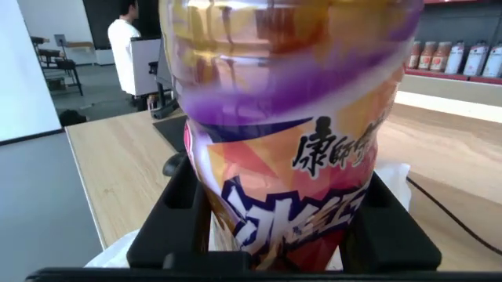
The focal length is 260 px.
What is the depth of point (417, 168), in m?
0.476
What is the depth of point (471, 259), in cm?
31.8
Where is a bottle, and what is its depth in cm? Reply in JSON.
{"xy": [457, 49], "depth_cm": 145.6}
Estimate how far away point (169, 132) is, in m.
0.660
